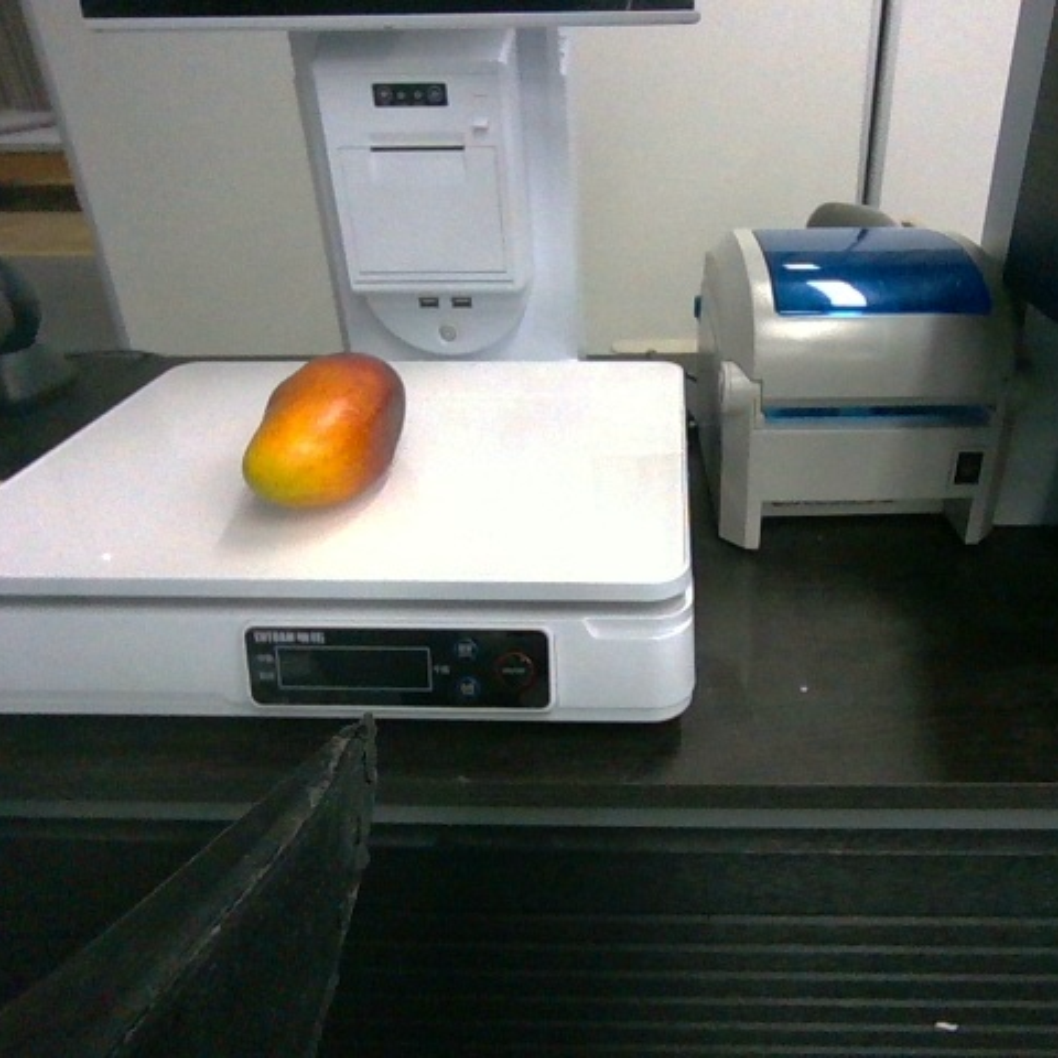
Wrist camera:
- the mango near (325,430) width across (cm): 6.0
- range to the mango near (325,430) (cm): 40.4
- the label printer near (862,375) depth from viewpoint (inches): 20.0
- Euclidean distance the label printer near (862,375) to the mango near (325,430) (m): 0.292
